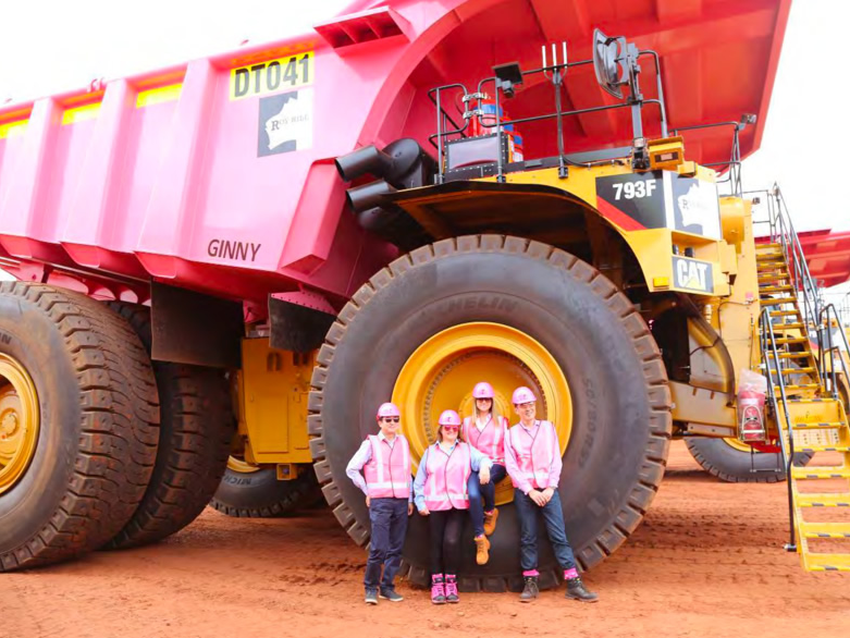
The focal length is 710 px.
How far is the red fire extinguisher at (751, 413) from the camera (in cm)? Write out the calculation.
Edges: (751, 391), (752, 442)
Real size ≈ 35.9 cm
Apparent size = √((752 - 751)² + (442 - 391)²) = 51 px
Depth = focal length × real size / apparent size = 710 × 35.9 / 51 = 499.8 cm
